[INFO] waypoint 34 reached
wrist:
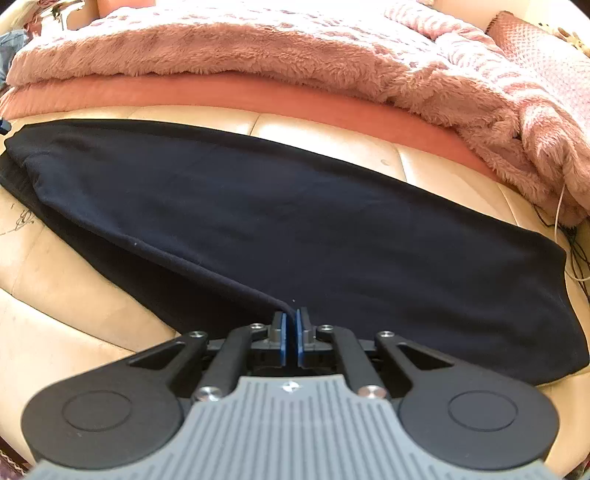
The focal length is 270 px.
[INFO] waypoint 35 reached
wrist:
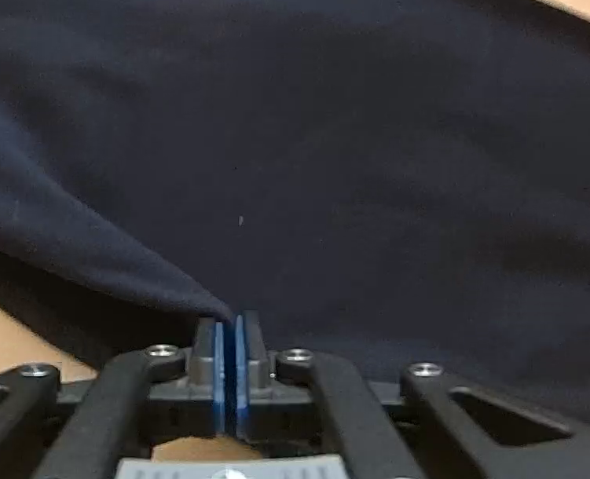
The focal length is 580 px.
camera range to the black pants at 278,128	8.1 inches
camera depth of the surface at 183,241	6.8 inches
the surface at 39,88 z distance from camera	7.3 inches
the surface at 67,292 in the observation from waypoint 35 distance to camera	6.1 inches
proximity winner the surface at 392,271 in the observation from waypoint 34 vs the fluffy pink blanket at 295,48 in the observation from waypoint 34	The surface at 392,271 in the observation from waypoint 34
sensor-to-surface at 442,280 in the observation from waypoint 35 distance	7.5 inches
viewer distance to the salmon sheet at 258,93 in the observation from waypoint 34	14.5 inches
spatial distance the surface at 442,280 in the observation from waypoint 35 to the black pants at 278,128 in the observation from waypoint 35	3.0 inches
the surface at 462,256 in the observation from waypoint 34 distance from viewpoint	7.4 inches
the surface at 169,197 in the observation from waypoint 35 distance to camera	7.3 inches
